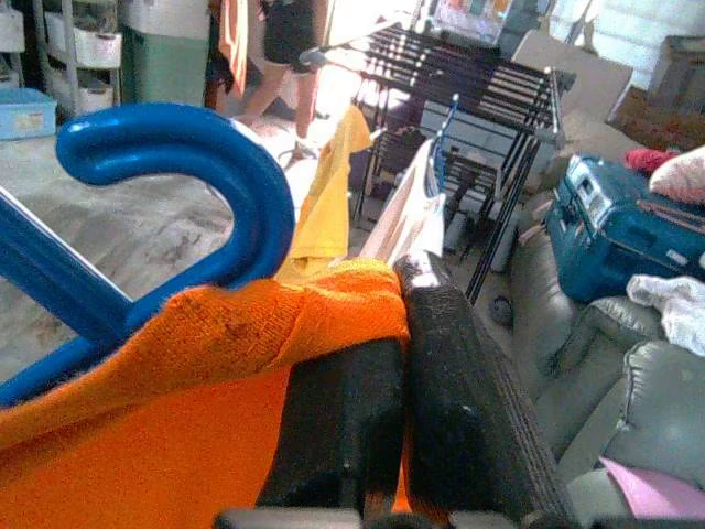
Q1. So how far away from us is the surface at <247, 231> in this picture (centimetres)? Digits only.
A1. 9.3

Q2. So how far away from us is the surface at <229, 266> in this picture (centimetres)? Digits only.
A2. 8.8

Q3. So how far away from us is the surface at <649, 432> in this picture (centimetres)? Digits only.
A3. 70.7

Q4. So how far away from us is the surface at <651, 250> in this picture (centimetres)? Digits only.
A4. 100.7

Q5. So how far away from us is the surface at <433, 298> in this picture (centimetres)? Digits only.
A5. 7.4

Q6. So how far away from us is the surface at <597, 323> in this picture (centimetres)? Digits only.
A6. 99.2

